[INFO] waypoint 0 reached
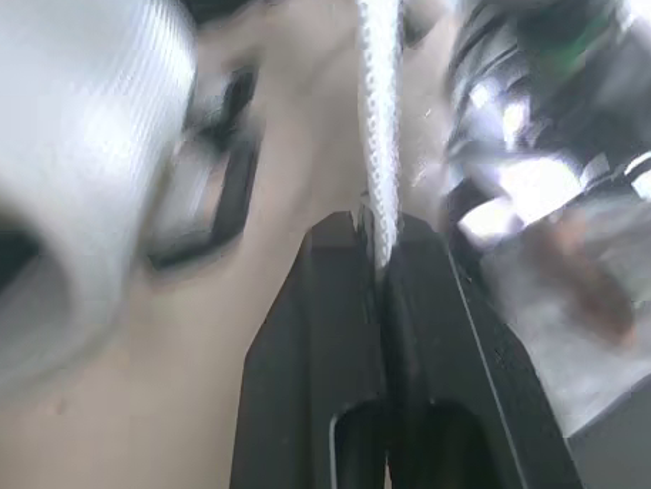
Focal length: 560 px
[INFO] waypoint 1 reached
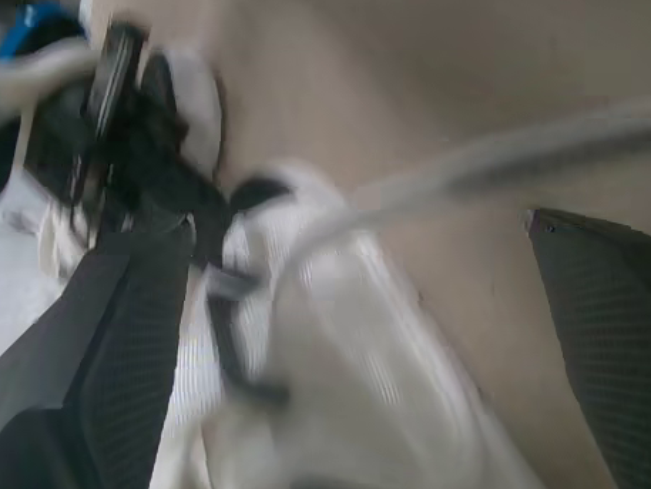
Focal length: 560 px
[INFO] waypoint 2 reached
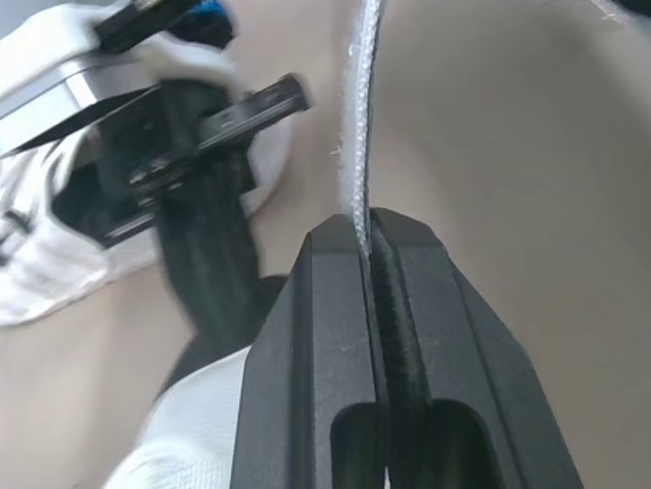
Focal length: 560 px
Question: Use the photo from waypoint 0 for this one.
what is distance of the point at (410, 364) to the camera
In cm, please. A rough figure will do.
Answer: Roughly 6 centimetres

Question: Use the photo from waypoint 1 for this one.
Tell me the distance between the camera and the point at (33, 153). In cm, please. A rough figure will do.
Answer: Roughly 22 centimetres

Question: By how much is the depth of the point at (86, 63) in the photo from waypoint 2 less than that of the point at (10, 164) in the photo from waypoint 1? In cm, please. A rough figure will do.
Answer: 7 centimetres

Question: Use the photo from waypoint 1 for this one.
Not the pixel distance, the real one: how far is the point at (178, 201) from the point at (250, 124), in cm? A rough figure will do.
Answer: Roughly 7 centimetres

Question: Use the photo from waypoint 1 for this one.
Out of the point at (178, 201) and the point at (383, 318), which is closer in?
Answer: The point at (383, 318)

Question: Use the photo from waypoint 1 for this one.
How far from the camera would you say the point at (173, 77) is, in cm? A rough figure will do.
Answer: Roughly 29 centimetres

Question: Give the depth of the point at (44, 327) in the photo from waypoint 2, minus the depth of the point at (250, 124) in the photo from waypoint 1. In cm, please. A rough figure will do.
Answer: 7 centimetres

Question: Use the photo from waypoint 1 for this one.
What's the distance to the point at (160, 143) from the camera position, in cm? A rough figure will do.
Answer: Roughly 24 centimetres

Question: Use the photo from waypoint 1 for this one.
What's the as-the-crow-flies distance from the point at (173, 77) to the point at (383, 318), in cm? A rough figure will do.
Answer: Roughly 19 centimetres

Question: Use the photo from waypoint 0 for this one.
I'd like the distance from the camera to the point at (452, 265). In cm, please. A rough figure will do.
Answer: Roughly 7 centimetres

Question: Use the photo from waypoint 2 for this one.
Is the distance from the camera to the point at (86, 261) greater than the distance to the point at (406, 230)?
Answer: Yes

